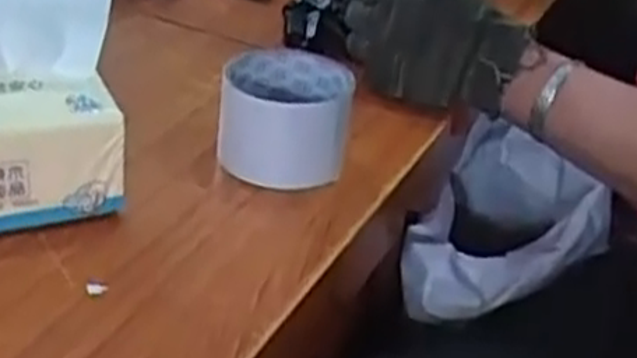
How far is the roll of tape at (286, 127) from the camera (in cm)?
65.0
